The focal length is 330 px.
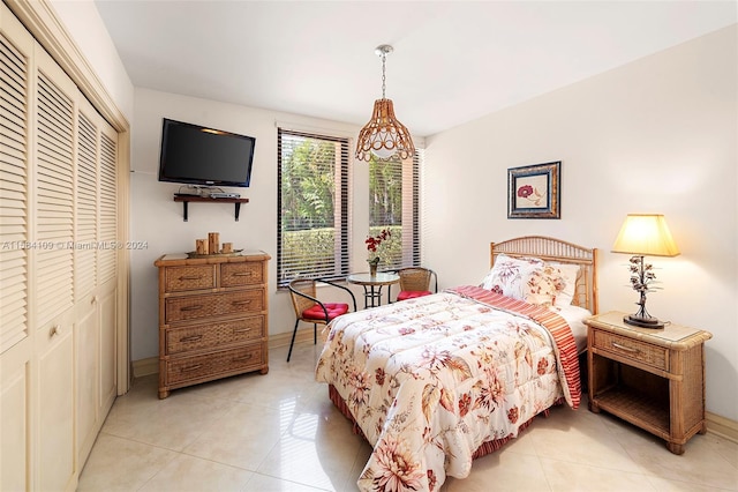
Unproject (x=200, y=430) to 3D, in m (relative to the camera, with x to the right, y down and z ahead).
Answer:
(-1.15, 1.25, 2.23)

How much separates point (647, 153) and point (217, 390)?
389 centimetres

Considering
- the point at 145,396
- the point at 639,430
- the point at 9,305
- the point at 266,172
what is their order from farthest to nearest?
1. the point at 266,172
2. the point at 145,396
3. the point at 639,430
4. the point at 9,305

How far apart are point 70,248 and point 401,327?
6.34ft

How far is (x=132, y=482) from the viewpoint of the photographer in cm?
177

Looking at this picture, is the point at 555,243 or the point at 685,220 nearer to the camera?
the point at 685,220

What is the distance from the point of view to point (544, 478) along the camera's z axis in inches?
70.5

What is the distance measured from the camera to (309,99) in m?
3.28

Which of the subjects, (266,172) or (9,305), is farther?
(266,172)

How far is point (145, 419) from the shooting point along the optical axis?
2336mm

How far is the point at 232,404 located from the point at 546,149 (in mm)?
3570

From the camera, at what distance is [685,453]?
2.00 m

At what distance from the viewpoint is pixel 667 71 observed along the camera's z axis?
236 centimetres

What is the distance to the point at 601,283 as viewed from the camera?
2771 millimetres

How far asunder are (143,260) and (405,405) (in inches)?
107

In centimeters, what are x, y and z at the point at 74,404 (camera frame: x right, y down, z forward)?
(-149, 80, 166)

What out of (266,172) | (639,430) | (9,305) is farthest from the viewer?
(266,172)

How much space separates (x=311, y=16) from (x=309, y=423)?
2.65m

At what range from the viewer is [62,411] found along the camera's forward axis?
1521 millimetres

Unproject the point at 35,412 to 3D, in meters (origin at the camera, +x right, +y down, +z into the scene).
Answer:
(-1.27, 0.64, 1.25)

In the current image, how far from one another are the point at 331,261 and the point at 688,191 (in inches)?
129

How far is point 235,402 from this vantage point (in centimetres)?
258

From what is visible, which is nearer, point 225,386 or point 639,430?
point 639,430
